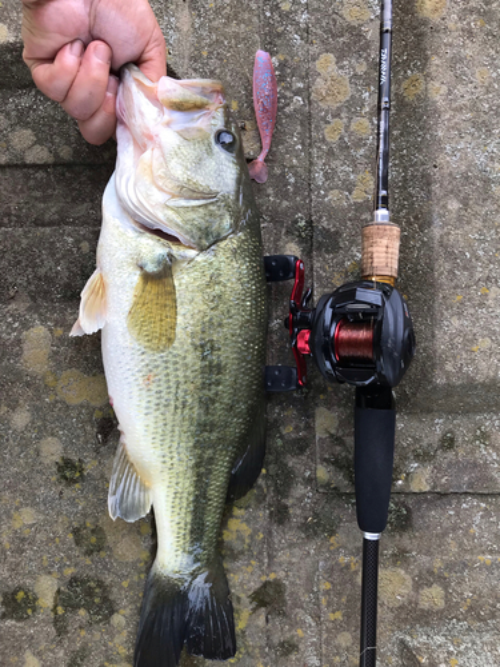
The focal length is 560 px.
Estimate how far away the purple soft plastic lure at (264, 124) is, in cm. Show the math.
Endpoints: (267, 52), (261, 183)
Actual size ≈ 11.3 cm
Size in the image = sqrt((267 - 261)^2 + (183 - 52)^2) = 131 px
Depth = focal length * actual size / size in the image = 560 * 11.3 / 131 = 48.3 cm
